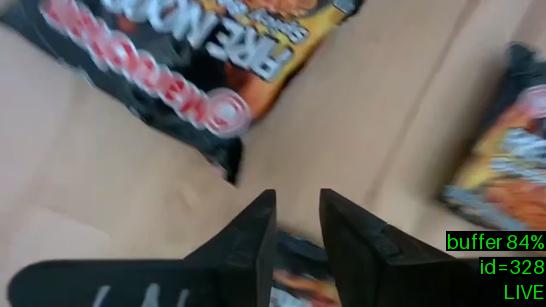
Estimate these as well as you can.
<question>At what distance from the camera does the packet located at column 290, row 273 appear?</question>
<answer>Approximately 16.2 cm</answer>
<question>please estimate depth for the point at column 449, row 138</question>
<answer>Approximately 20.5 cm</answer>
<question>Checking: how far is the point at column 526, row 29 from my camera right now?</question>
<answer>Approximately 20.6 cm</answer>
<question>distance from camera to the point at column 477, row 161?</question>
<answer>Approximately 18.7 cm</answer>
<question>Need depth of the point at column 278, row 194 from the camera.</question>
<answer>Approximately 18.2 cm</answer>
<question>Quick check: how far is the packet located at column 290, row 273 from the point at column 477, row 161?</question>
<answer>Approximately 14.7 cm</answer>
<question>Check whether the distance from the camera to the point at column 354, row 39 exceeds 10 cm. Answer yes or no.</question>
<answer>Yes</answer>
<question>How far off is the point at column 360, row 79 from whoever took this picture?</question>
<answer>Approximately 18.4 cm</answer>
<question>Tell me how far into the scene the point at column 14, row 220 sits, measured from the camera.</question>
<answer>Approximately 15.1 cm</answer>
